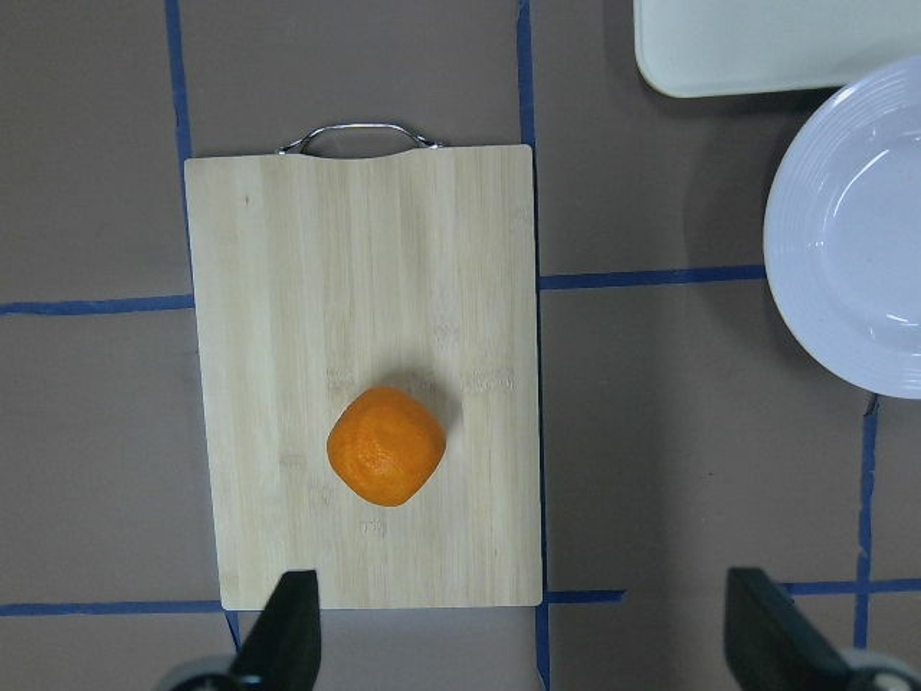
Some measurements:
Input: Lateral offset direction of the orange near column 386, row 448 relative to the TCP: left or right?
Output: left
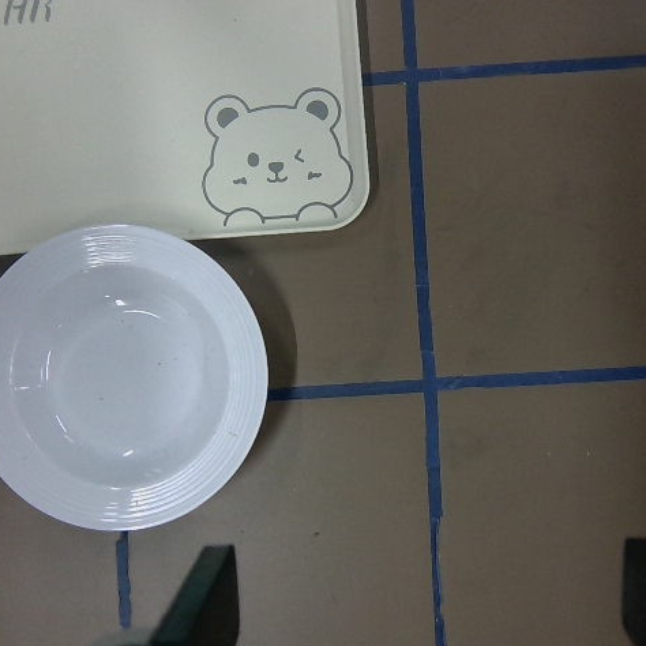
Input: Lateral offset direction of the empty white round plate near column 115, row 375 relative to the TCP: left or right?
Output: left
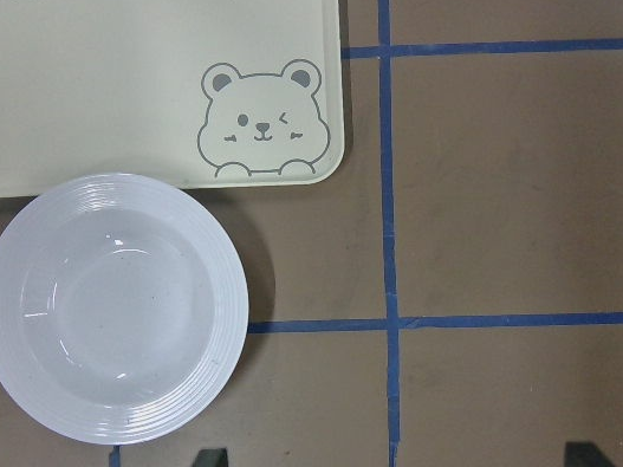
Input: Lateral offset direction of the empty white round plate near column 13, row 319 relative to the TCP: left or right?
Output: left
